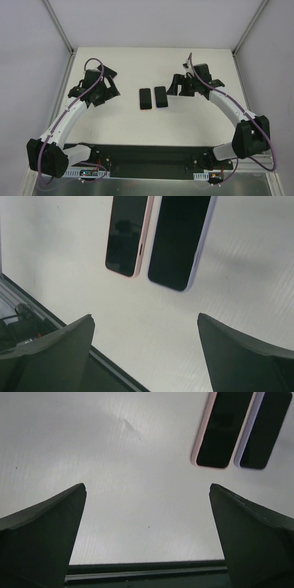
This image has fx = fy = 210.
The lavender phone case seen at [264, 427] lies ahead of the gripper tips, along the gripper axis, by 19.1 cm.
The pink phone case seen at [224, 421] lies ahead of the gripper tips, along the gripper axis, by 17.0 cm.
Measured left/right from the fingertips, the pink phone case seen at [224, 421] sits 11.5 cm right.
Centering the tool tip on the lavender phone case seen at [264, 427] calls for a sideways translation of 19.8 cm right.
